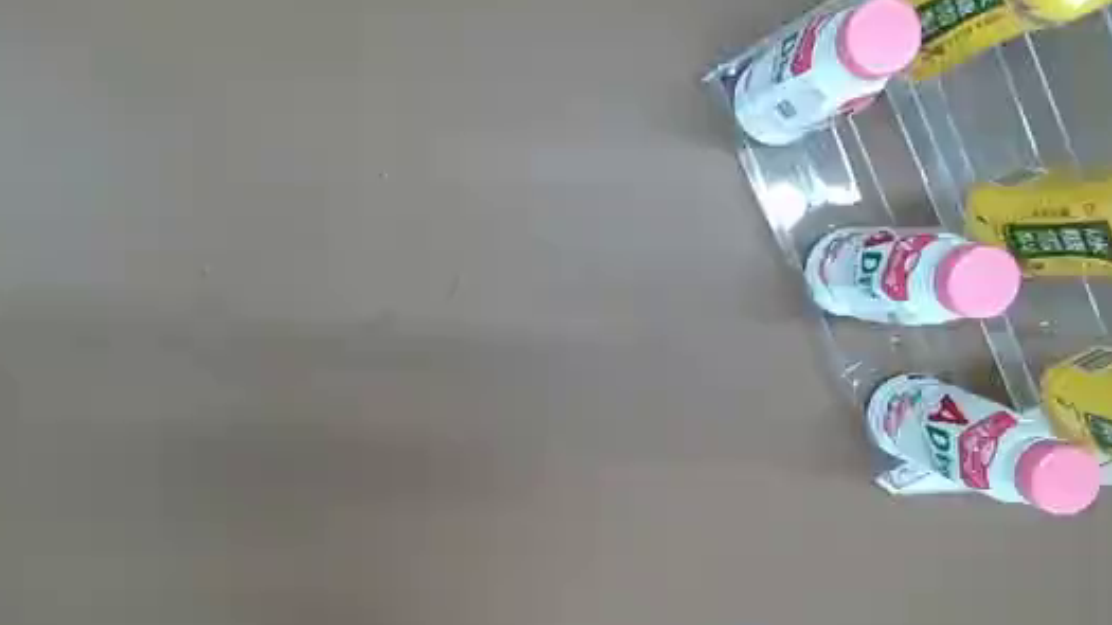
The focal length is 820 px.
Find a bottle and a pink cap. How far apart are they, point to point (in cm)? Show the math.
Bottle: at (1000, 456), depth ≈ 47.6 cm
Pink cap: at (882, 32), depth ≈ 41.9 cm
Gap across the image ≈ 24.4 cm
Depth gap = 47.6 - 41.9 = 5.7 cm
Distance = √(gap across the image² + depth gap²) = √(24.4² + 5.7²) = 25.1 cm
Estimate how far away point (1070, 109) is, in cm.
58.9
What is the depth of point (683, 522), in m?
0.66
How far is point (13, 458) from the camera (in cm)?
64.4
